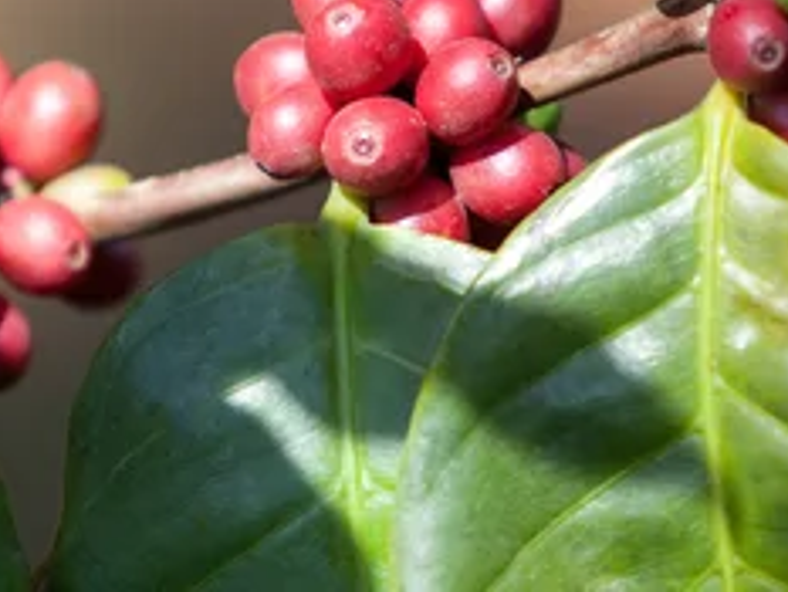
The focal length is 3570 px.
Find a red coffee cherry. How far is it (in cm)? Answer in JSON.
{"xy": [49, 120], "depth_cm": 43.0}
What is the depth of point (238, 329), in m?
0.383
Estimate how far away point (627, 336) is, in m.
0.368
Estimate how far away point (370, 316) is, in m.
0.381
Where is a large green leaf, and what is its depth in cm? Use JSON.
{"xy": [258, 414], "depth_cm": 37.8}
